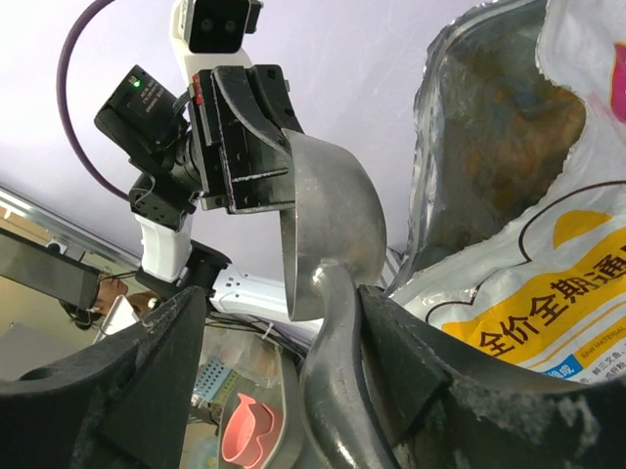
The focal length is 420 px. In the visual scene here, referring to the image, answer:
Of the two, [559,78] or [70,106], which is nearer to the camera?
[559,78]

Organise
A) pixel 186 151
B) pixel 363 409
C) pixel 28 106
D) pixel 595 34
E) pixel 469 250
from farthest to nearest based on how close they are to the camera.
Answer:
pixel 28 106 > pixel 186 151 > pixel 595 34 > pixel 469 250 > pixel 363 409

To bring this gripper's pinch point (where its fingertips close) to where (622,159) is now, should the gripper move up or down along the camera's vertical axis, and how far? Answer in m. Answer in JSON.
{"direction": "up", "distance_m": 0.048}

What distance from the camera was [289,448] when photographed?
74.5 centimetres

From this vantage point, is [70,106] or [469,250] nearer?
[469,250]

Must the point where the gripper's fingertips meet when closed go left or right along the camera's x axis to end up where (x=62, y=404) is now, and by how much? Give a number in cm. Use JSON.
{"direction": "left", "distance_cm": 2.0}

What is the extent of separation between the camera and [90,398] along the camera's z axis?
2.29 inches

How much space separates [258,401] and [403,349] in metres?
0.848

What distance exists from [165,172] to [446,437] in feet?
1.188

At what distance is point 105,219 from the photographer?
0.811 m

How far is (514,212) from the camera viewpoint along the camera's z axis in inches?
14.51

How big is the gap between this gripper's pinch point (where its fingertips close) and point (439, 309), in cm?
12.7

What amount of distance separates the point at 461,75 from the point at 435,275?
0.519 feet

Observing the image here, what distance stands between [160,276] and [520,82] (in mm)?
467

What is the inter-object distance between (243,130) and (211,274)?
0.367 m

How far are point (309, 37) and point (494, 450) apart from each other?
0.759 m

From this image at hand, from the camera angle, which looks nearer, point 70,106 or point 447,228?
point 447,228

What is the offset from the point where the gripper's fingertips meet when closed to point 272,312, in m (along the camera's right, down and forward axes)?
(-0.046, 0.090, 0.445)

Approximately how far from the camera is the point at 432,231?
273 mm

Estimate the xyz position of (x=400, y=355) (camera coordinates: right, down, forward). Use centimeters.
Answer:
(1.9, 2.6, 9.2)

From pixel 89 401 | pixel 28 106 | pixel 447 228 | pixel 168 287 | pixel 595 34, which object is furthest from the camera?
pixel 28 106

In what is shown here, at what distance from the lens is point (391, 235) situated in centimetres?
88.7

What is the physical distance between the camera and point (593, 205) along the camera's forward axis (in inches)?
6.78

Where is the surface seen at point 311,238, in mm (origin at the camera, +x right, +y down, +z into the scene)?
(-1, 2, 160)

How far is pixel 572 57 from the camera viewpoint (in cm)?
21.7

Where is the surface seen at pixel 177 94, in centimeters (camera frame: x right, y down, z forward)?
(-23.9, -24.7, 73.0)

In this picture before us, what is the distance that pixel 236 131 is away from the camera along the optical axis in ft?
0.943
